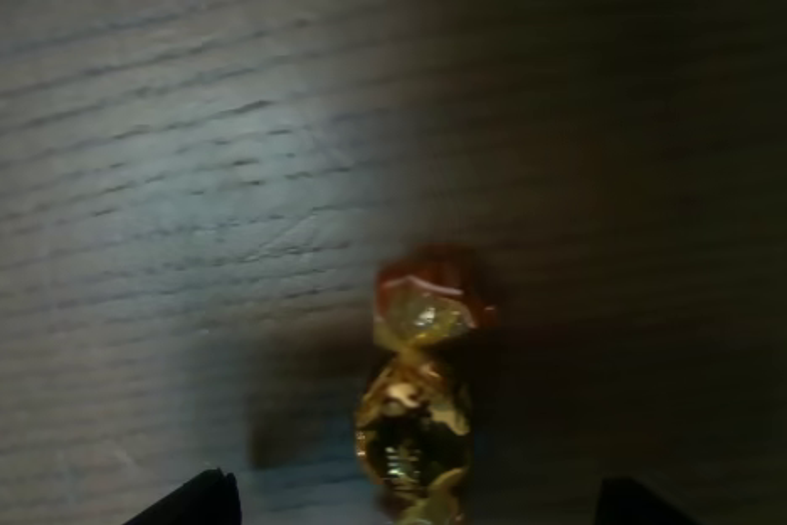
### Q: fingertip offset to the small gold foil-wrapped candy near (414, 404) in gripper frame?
0.2 cm to the left; 1.6 cm up; 0.1 cm forward

